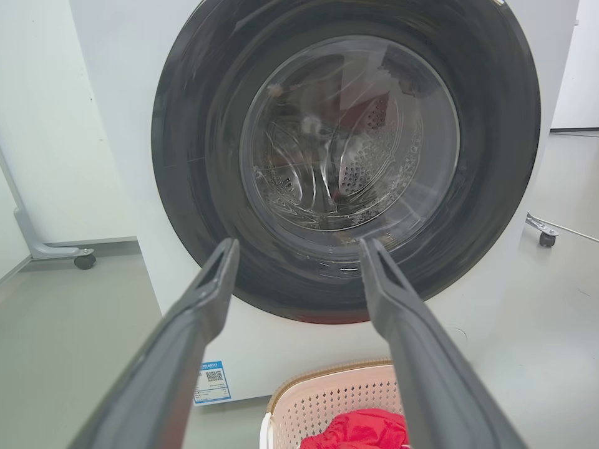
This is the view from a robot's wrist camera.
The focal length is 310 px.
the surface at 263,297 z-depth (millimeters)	451
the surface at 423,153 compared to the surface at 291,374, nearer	surface at 423,153
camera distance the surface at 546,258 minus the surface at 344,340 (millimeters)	567
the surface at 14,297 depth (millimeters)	964
